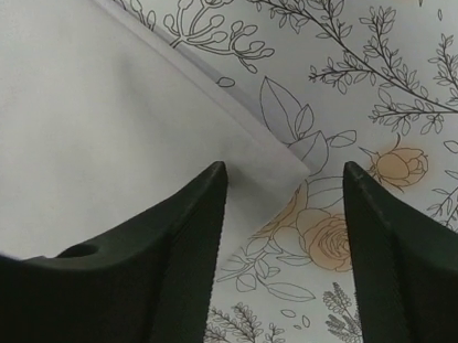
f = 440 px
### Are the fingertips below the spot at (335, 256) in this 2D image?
no

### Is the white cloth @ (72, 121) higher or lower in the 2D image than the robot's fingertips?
higher

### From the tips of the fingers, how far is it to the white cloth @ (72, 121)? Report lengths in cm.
7.6

